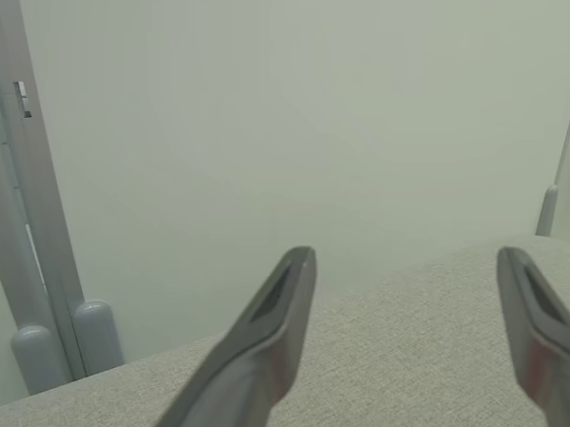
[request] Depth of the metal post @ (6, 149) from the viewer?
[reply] Approx. 0.528 meters.
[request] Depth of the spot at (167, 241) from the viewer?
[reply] Approx. 0.645 meters.
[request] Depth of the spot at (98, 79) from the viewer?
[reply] Approx. 0.543 meters.
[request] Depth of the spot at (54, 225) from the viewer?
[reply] Approx. 0.579 meters.
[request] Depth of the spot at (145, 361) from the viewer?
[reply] Approx. 0.347 meters.
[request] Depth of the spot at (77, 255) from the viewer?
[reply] Approx. 0.603 meters.
